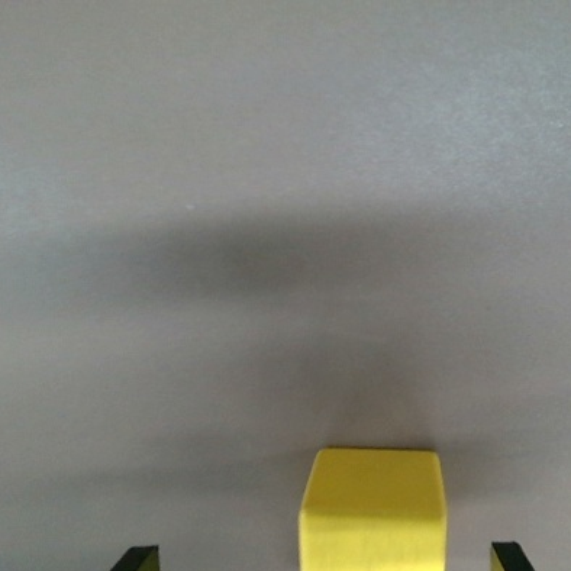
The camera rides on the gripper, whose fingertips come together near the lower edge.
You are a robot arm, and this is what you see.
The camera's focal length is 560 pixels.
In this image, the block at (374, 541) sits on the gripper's right.
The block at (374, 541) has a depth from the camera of 190 mm.
